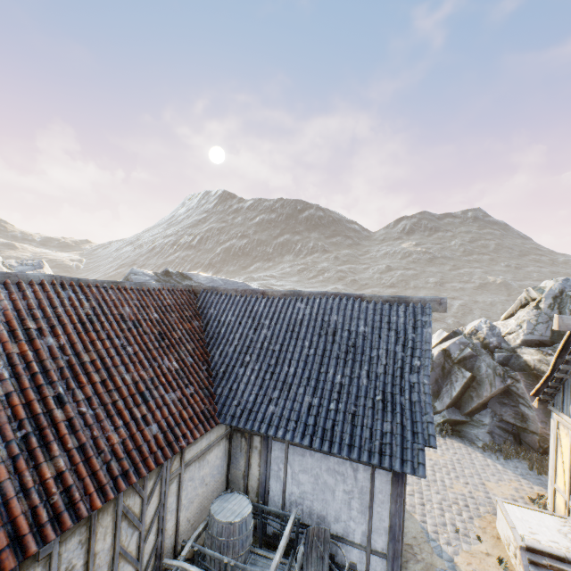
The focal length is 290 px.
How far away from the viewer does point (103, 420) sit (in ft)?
15.3

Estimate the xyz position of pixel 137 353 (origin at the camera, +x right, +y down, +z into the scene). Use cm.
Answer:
(-318, 147, 616)

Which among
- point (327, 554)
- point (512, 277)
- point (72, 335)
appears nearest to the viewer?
point (72, 335)

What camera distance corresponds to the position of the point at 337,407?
6121mm

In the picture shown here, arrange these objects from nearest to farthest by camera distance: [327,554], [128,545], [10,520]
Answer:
[10,520], [128,545], [327,554]

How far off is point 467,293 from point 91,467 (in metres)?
67.9

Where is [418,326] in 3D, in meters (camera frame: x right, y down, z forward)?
(3.21, 1.00, 6.87)

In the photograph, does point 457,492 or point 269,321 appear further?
point 457,492

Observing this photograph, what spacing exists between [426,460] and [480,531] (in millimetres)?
3184

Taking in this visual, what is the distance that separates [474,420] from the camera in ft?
42.7

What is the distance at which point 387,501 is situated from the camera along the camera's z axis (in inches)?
237

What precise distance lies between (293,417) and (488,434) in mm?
11098

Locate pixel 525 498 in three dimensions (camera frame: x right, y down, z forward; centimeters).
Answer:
(758, 673, 903)

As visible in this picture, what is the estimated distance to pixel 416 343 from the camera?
664 cm

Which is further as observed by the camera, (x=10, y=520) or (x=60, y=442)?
(x=60, y=442)

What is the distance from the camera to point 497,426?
492 inches

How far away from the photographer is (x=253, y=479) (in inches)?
281

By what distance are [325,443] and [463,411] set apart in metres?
11.0

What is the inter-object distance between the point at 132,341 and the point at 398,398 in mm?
5817

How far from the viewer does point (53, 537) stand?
3.34 meters

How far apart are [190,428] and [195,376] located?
4.53 feet

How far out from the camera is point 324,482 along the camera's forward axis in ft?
21.3

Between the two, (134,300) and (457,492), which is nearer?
(134,300)
